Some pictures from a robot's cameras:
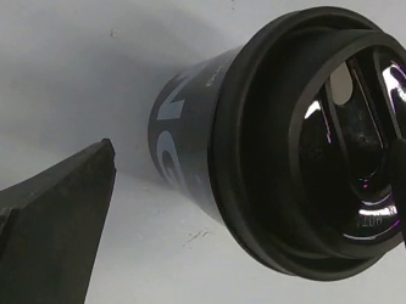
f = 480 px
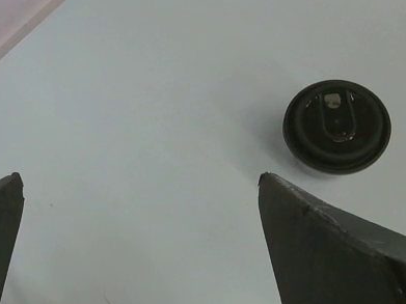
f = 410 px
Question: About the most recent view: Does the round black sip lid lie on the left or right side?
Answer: right

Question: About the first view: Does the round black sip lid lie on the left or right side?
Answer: right

